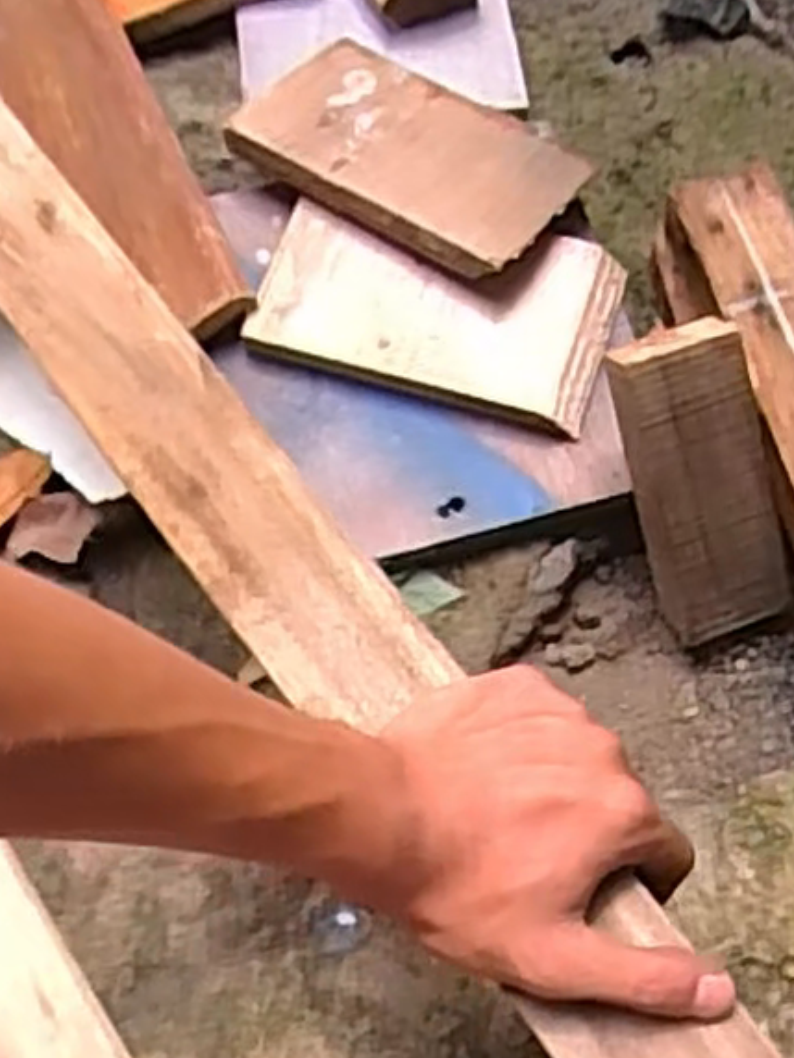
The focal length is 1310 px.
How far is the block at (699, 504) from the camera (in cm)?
67.9
